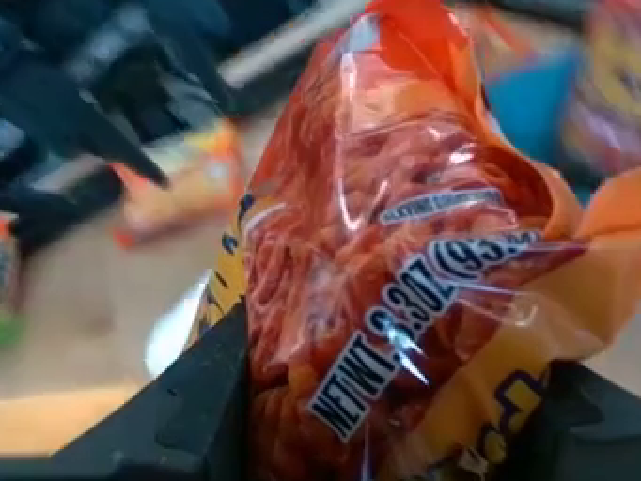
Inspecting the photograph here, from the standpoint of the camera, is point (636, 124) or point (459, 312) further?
point (636, 124)

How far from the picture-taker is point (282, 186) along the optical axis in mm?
102

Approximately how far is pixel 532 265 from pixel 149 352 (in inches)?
17.06

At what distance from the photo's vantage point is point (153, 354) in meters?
0.46

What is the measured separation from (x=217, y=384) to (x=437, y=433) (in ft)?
0.09

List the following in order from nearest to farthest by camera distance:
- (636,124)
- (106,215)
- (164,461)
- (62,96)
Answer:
(164,461)
(62,96)
(636,124)
(106,215)

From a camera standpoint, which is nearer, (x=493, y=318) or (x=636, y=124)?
(x=493, y=318)

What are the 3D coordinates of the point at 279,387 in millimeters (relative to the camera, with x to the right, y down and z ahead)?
(-5, 19, 80)

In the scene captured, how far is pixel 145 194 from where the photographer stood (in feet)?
1.94

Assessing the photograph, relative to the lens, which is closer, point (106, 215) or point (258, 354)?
point (258, 354)

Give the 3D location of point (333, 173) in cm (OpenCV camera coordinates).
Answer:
(0.2, -1.0, 9.2)

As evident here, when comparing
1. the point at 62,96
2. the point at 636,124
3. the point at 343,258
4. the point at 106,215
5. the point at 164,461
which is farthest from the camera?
the point at 106,215

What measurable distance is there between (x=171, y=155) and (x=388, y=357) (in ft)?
1.87

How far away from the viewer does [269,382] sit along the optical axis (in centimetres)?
8.1

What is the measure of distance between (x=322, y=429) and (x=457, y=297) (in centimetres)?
2.4

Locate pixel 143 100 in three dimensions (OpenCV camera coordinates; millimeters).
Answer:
(-192, -151, 652)

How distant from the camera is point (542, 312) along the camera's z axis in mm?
73

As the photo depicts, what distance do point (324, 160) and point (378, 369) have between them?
1.39 inches

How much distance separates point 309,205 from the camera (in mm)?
93

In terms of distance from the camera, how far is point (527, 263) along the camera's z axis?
7.2 cm

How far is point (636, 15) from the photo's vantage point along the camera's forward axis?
342 millimetres

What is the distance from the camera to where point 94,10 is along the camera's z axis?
27.5 centimetres

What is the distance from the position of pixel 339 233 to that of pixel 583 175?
35.1 centimetres
